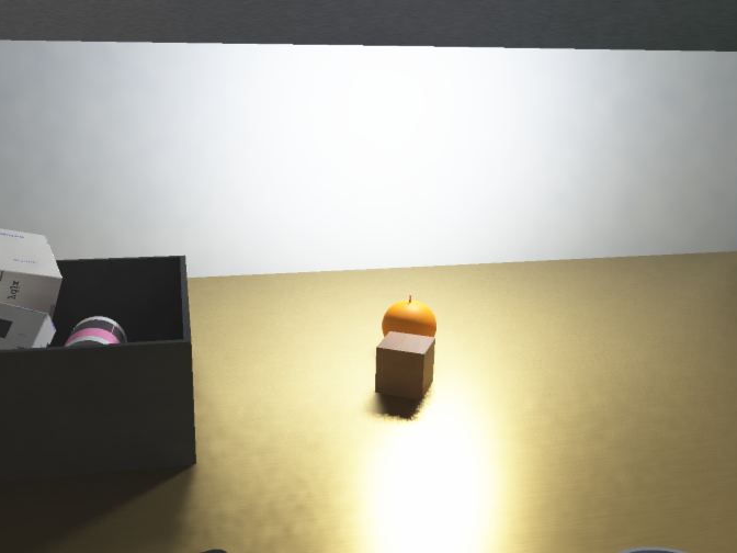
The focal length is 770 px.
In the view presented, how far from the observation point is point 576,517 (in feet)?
2.108

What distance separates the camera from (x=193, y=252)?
126.2 centimetres

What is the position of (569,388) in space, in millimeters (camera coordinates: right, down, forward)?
(229, 128, 889)

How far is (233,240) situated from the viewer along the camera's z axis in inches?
50.15

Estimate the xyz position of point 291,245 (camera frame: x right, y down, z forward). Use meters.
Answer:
(-0.131, -0.053, 1.303)

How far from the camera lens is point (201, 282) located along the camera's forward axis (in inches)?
49.07

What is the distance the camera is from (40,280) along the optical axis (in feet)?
2.438

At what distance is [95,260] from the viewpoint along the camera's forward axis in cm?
91.4

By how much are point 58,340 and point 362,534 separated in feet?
1.675

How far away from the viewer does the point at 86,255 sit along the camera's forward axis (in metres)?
1.217

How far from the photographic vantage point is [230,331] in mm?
1032

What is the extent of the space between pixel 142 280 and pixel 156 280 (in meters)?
0.017

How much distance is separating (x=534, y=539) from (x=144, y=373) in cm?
35.2

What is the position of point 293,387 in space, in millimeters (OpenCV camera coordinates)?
(-85, 126, 867)

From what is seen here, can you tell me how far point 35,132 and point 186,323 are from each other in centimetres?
60.9

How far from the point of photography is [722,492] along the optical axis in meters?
0.689

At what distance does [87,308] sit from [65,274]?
50mm
